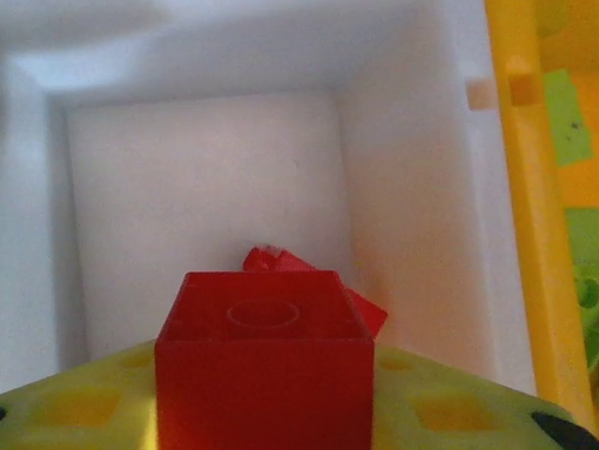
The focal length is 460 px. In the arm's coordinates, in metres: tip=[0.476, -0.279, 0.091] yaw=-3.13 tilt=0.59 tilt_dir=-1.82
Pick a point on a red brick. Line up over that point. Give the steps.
Red brick: pixel (263, 371)
Where the gripper would land: (265, 362)
Offset right in the picture ≈ -0.004 m
Offset up in the picture ≈ 0.005 m
Picture right, in the arm's axes = (cos(yaw), sin(yaw)) = (cos(-3.13), sin(-3.13)) = (-1.000, -0.012)
Picture up, in the arm's axes = (-sin(yaw), cos(yaw)) = (0.012, -1.000)
Move = offset right × picture right + offset up × picture up = -0.004 × (-1.000, -0.012) + 0.005 × (0.012, -1.000) = (0.004, -0.005) m
Goal = tip + move = (0.476, -0.279) + (0.004, -0.005) = (0.480, -0.284) m
Length of the move = √(0.004² + (-0.005)²) = 0.006 m
Lined up before moving (within 0.02 m)? 0.006 < 0.02, so yes
